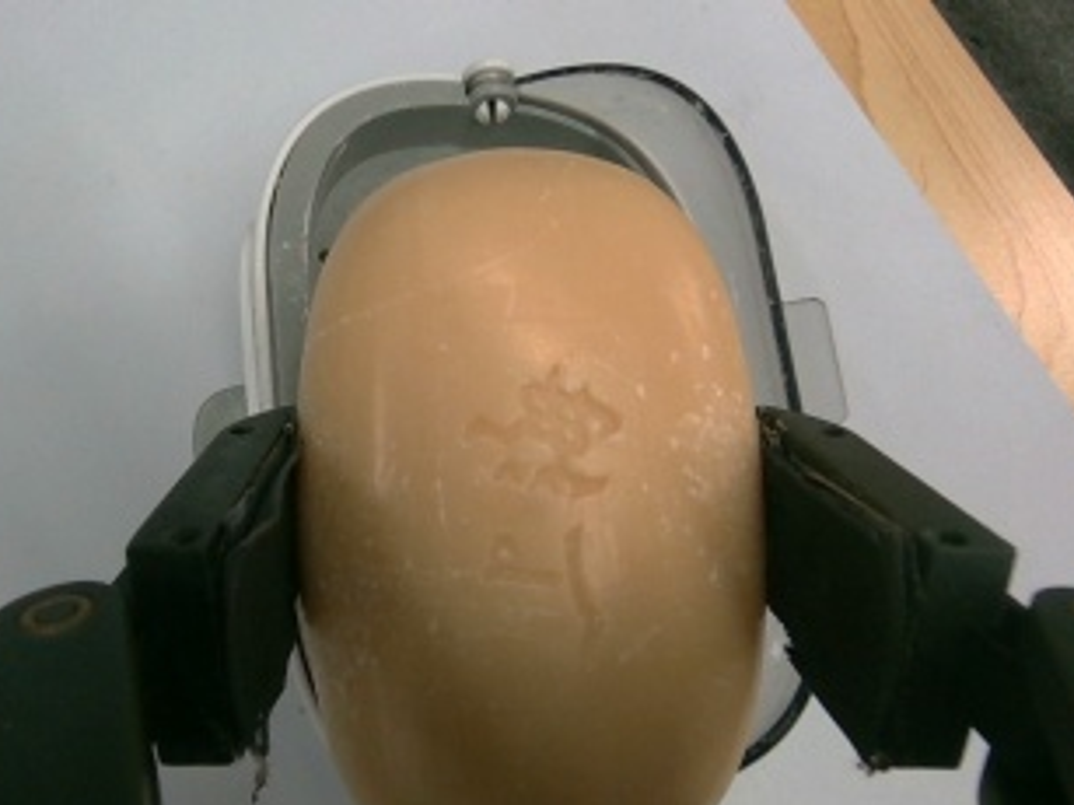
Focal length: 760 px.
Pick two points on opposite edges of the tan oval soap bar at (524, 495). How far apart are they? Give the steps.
Actual size ≈ 4.8 cm
Opposite edges: (302, 495), (760, 495)
Apparent size = 760 − 302 = 458 px
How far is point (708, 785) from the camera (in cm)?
7.8
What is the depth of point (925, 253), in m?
0.20
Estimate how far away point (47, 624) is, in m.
0.06
